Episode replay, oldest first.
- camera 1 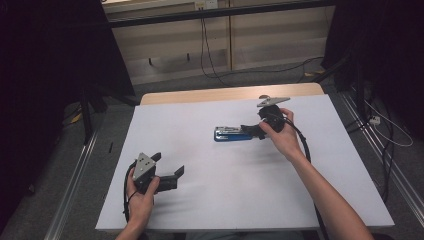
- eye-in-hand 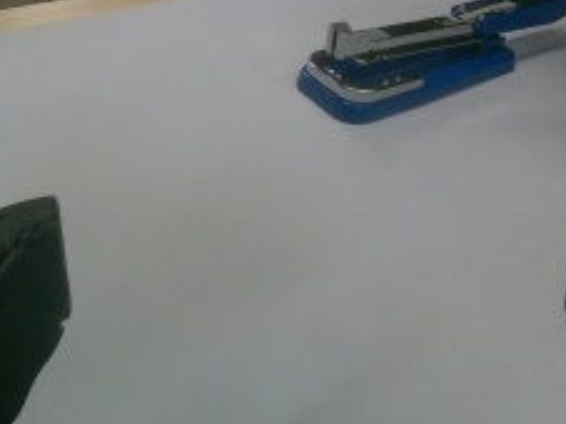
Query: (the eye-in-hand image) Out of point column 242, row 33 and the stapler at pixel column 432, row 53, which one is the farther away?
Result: Point column 242, row 33 is farther.
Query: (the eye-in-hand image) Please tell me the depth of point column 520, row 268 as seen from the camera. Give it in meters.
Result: Its depth is about 0.209 m.
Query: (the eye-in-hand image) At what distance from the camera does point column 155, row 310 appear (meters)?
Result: Roughly 0.185 m.
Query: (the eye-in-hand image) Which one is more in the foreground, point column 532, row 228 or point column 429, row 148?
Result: Point column 532, row 228 sits closer.
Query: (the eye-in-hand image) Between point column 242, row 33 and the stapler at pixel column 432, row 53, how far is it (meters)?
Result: I'd say 0.127 m.
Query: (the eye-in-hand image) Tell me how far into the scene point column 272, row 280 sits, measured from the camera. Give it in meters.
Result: The depth is 0.198 m.
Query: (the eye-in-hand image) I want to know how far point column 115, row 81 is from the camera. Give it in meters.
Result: About 0.300 m.
